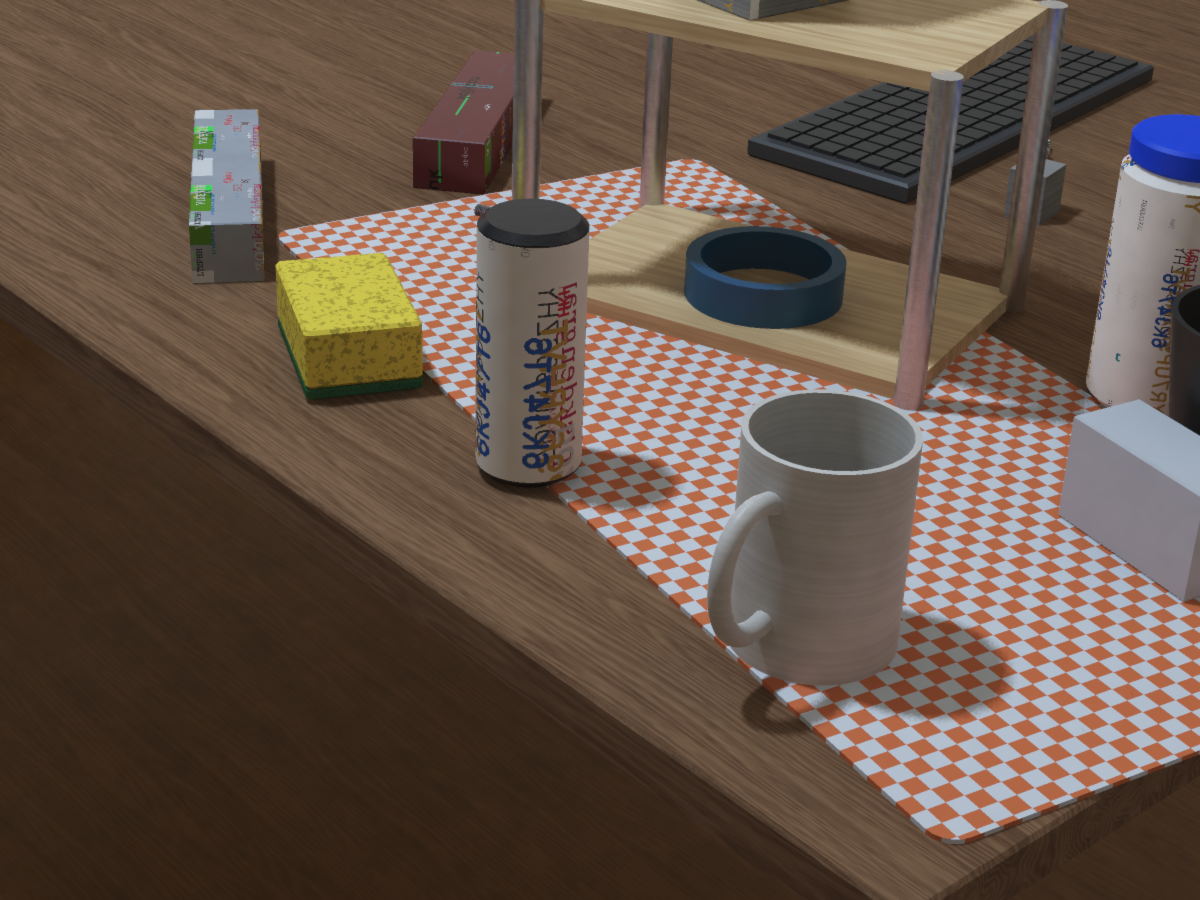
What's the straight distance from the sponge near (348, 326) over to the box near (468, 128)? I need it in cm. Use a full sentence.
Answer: The 3D distance between the sponge near (348, 326) and the box near (468, 128) comes to 32.6 cm.
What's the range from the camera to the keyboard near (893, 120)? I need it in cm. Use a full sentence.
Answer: Measured from the camera, the keyboard near (893, 120) is 147.2 cm away.
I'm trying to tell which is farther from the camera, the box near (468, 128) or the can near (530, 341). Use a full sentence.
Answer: Comparing how far the box near (468, 128) and the can near (530, 341) are from the camera, the farther is the box.
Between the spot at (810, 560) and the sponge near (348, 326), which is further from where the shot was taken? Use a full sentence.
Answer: Between the spot at (810, 560) and the sponge near (348, 326), the one that lies farther from the camera is the sponge near (348, 326).
